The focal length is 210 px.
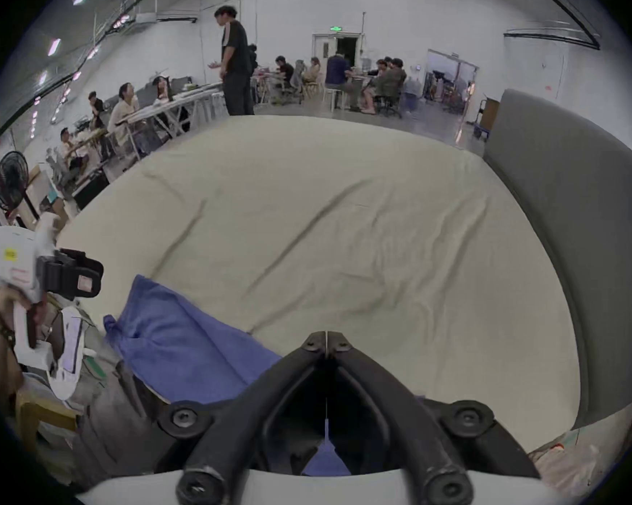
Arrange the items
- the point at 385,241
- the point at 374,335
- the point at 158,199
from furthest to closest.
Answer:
the point at 158,199 → the point at 385,241 → the point at 374,335

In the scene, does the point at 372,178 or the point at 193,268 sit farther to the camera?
the point at 372,178

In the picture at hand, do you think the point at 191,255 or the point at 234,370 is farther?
the point at 191,255

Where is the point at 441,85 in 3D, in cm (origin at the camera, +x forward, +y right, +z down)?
(415.8, 391.3, -524.4)

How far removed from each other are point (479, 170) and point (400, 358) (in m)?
1.015

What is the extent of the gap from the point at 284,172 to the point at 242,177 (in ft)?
0.462

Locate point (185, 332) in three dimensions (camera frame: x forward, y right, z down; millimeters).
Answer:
(289, -221, 137)

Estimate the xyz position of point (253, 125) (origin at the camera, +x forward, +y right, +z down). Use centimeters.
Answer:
(103.4, -38.2, -74.6)

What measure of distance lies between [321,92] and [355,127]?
4699 mm

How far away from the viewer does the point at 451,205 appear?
21.24 inches

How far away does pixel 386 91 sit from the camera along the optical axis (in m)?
3.021

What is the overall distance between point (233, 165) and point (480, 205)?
0.895m

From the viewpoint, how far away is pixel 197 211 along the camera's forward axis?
0.500 metres

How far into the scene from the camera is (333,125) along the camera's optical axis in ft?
3.372

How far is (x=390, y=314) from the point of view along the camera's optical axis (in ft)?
1.073

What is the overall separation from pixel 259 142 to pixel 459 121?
7031mm

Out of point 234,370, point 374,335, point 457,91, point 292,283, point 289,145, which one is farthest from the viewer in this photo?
point 457,91

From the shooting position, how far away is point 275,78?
10.829ft

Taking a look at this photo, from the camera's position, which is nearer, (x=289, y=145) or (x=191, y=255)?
(x=191, y=255)

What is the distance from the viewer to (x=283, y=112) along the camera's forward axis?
3.405 meters

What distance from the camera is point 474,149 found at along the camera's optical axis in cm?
287.1

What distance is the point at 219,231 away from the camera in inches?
17.75

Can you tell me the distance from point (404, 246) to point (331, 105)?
4251 millimetres
